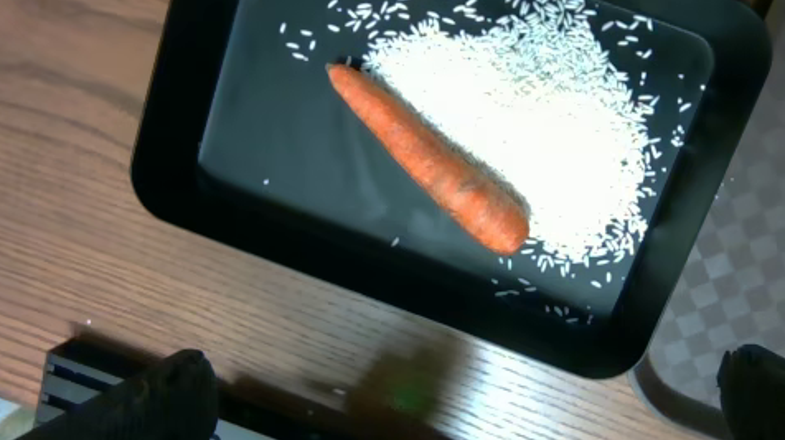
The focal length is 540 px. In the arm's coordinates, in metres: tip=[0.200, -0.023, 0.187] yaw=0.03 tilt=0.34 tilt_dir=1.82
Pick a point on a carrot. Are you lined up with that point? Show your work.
Carrot: at (480, 205)
Going straight down, the gripper lands at: (487, 212)
Gap right in the image ~ -0.003 m
Gap up in the image ~ 0.004 m
Image right, in the arm's axes = (cos(yaw), sin(yaw)) = (cos(0.03), sin(0.03)) = (1.000, 0.030)
Image up, in the arm's axes = (-sin(yaw), cos(yaw)) = (-0.030, 1.000)
Move = gap right * image right + gap up * image up = -0.003 * (1.000, 0.030) + 0.004 * (-0.030, 1.000) = (-0.003, 0.004) m
Goal = tip + move = (0.200, -0.023) + (-0.003, 0.004) = (0.197, -0.019) m
Length of the move = sqrt((-0.003)**2 + 0.004**2) = 0.005 m
Lined up (within 0.02 m)? 0.005 < 0.02, so yes
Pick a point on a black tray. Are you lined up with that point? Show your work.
Black tray: at (202, 188)
Going straight down, the gripper lands at: (487, 212)
Gap right in the image ~ -0.163 m
Gap up in the image ~ 0.005 m
Image right, in the arm's axes = (cos(yaw), sin(yaw)) = (cos(0.03), sin(0.03)) = (1.000, 0.030)
Image up, in the arm's axes = (-sin(yaw), cos(yaw)) = (-0.030, 1.000)
Move = gap right * image right + gap up * image up = -0.163 * (1.000, 0.030) + 0.005 * (-0.030, 1.000) = (-0.163, 0.000) m
Goal = tip + move = (0.200, -0.023) + (-0.163, 0.000) = (0.037, -0.023) m
Length of the move = sqrt((-0.163)**2 + 0.000**2) = 0.163 m
Lined up (within 0.02 m)? 0.163 >= 0.02, so no
